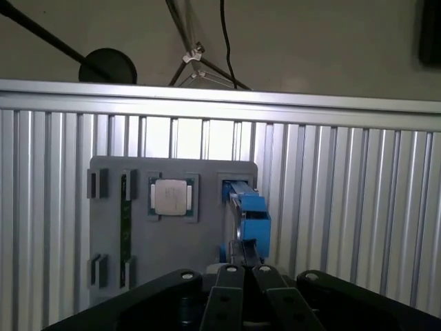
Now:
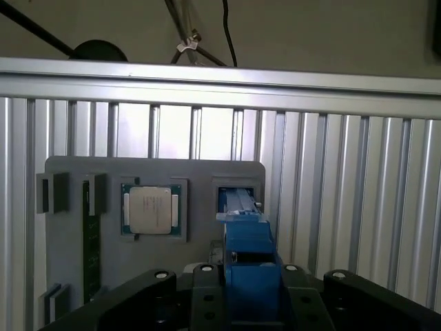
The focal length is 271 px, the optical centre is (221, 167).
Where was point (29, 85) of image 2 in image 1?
[79, 102]
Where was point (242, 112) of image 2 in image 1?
[241, 123]
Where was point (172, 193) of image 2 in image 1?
[187, 184]
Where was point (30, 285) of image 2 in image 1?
[76, 255]
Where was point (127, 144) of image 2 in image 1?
[153, 147]
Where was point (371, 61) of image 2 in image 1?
[362, 70]
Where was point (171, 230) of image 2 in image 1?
[186, 213]
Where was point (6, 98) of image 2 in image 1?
[61, 113]
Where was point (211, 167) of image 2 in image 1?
[216, 165]
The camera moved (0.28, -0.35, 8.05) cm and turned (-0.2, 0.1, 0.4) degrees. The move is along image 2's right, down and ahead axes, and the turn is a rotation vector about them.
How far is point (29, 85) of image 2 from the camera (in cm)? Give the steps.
In image 1: (79, 102)
Lens distortion: small
With the camera's turn undone = (79, 102) rotated by (0.2, -0.1, -0.4) degrees = (78, 102)
Parallax in x = 78 - 29 = 49 px
Pixels from centre = 78 - 221 = -143 px
Depth = (focal length × move right - pixels from centre × move ahead) / parallax = (271 × 0.28 - (-143) × 8.05) / 49 = (75.88 - (-1151.15)) / 49 = 1227.03 / 49 = 25.0 cm
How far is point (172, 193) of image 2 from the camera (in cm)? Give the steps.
In image 1: (187, 184)
Lens distortion: small
With the camera's turn undone = (187, 184) rotated by (0.2, -0.1, -0.4) degrees = (187, 183)
Parallax in x = 187 - 172 = 15 px
Pixels from centre = 187 - 221 = -34 px
Depth = (focal length × move right - pixels from centre × move ahead) / parallax = (271 × 0.28 - (-34) × 8.05) / 15 = (75.88 - (-273.7)) / 15 = 349.58 / 15 = 23.3 cm
